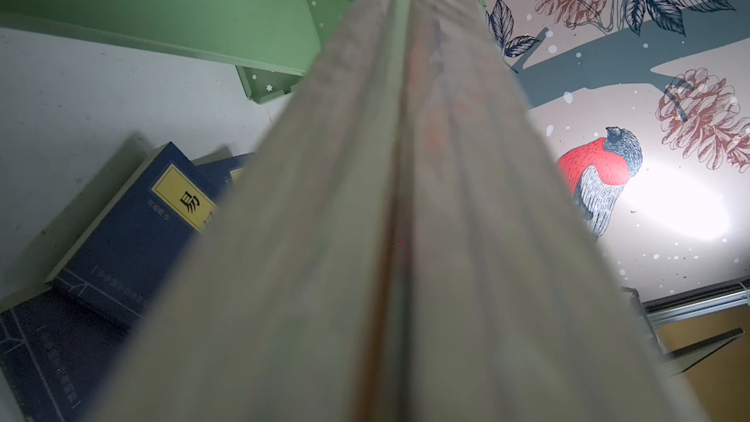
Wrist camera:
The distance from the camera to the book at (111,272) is 9.0 inches.
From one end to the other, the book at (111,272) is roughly 5.0 inches.
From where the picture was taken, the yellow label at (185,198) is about 11.8 inches away.
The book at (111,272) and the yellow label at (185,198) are 3.2 inches apart.
